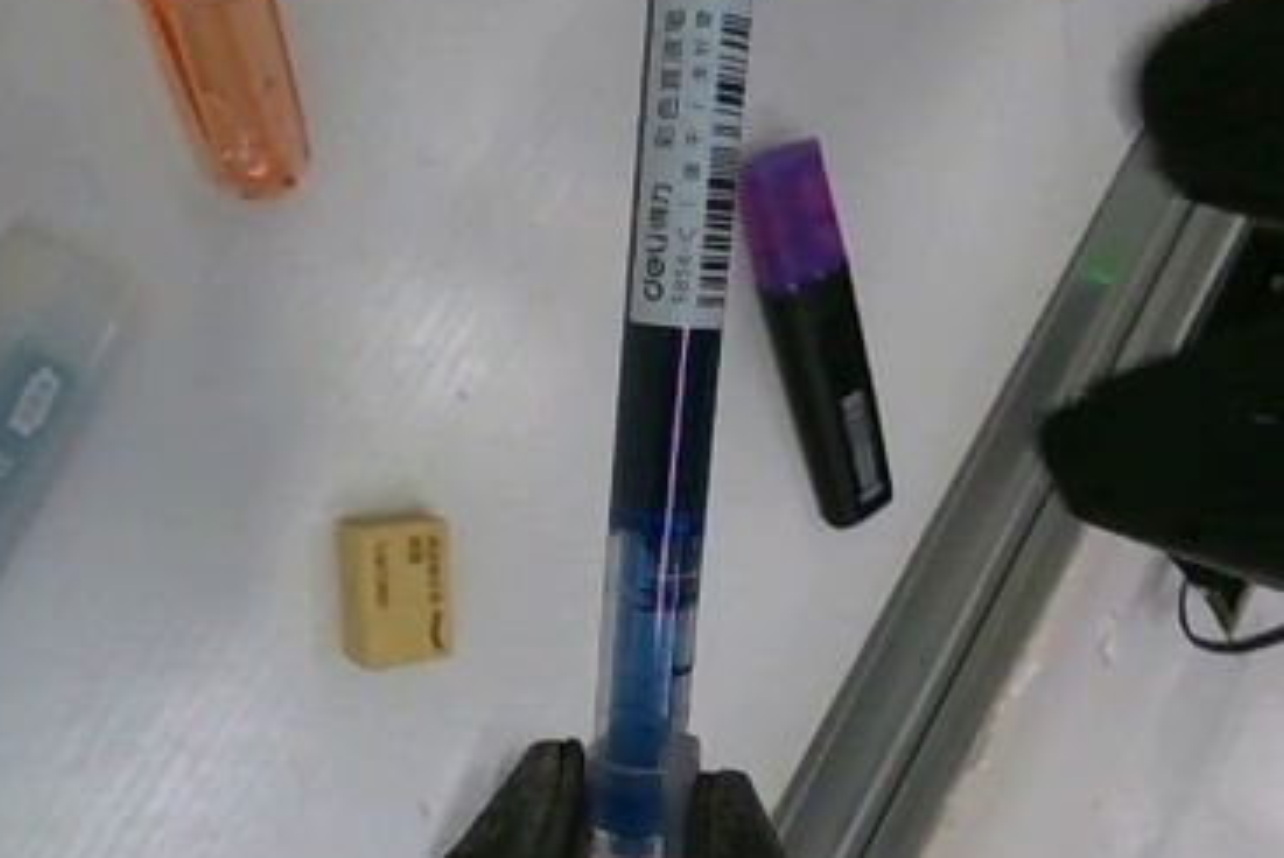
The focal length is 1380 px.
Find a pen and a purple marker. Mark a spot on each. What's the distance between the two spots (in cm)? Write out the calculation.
Pen: pixel (701, 8), depth: about 12.2 cm
Purple marker: pixel (802, 267), depth: about 35.6 cm
Gap across the image: about 4.8 cm
Depth gap = 35.6 - 12.2 = 23.4 cm
Straight-line distance = sqrt(gap across the image^2 + depth gap^2) = sqrt(4.8^2 + 23.4^2) = 23.9 cm
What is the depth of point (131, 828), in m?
0.292
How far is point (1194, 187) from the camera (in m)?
0.093
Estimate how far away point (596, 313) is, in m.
0.337
